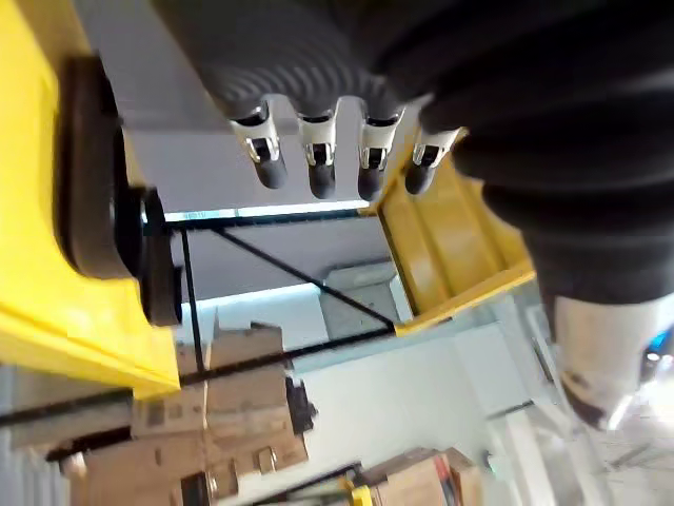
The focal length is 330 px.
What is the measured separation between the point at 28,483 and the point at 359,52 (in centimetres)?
151.2

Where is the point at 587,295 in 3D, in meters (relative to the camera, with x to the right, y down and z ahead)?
(0.069, 0.006, 0.092)

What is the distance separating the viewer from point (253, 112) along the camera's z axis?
102mm

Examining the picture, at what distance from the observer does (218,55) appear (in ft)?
0.246

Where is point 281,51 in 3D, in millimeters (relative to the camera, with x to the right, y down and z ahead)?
(-13, -50, 74)

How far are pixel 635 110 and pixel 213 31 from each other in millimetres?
83

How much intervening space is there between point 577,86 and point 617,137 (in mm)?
16

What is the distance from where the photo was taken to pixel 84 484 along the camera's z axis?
1.213m

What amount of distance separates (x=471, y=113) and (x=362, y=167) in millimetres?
111

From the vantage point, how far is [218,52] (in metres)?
0.074

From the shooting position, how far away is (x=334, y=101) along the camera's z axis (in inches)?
3.74

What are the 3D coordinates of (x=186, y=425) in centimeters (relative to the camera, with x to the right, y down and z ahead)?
(-52.4, 51.8, 112.1)

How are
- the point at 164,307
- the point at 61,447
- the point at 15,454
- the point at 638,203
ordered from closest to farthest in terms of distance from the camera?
1. the point at 638,203
2. the point at 164,307
3. the point at 15,454
4. the point at 61,447

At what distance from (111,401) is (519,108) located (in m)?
0.830

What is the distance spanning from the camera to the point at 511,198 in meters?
0.077

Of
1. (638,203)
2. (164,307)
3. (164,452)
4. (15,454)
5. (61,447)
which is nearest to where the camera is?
(638,203)

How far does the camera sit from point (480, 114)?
0.217 feet

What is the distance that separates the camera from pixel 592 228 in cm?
6.7

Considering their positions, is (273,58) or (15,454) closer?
(273,58)

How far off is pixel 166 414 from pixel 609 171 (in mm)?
1315

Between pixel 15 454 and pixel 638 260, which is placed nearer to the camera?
pixel 638 260

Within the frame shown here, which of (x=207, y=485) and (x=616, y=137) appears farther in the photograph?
(x=207, y=485)

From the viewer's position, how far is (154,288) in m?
0.512
